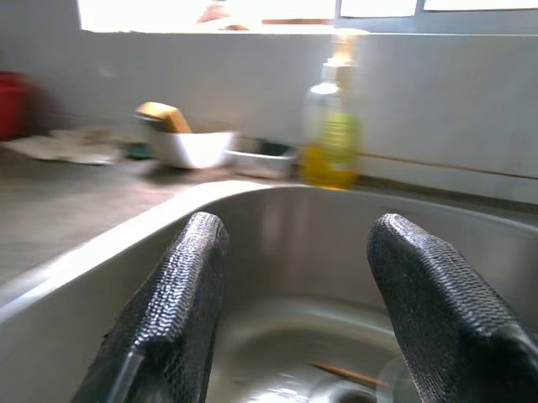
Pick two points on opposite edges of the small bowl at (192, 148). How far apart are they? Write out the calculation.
Real span ≈ 5.2 cm
Endpoints: (191, 132), (195, 168)
Span in the image = √((195 - 191)² + (168 - 132)²) = 36 px
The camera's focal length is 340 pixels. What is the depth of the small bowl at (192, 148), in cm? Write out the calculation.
Depth = focal length · real span / span in the image = 340 · 5.2 / 36 = 49.1 cm
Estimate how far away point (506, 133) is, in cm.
41.4
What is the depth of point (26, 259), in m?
0.26
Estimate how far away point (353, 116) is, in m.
0.42
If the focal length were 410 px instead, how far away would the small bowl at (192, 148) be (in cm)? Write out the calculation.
Depth = focal length · real span / span in the image = 410 · 5.2 / 36 = 59.2 cm
